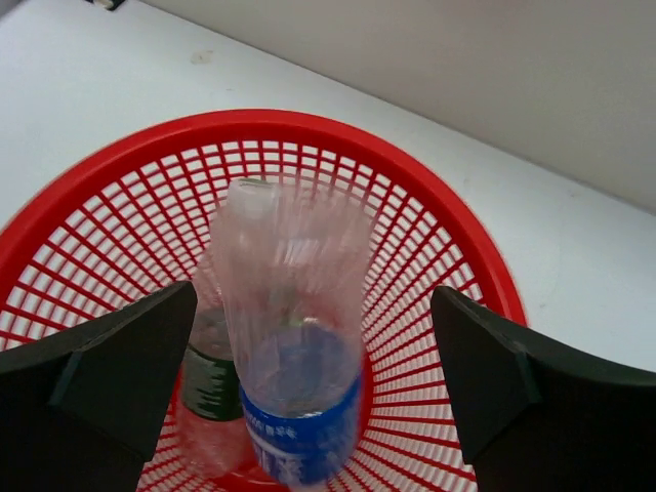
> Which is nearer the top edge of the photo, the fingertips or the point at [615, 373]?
the fingertips
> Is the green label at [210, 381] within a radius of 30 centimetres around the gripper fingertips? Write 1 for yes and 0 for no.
1
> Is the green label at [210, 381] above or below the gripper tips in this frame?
below
